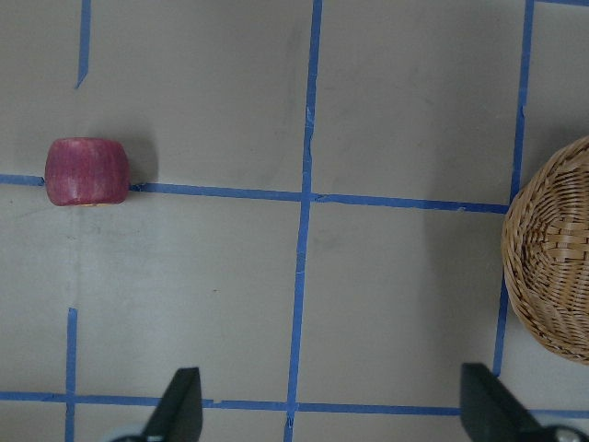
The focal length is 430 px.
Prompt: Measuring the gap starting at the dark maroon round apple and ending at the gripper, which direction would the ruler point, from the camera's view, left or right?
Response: right

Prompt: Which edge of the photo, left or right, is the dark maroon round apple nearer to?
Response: left

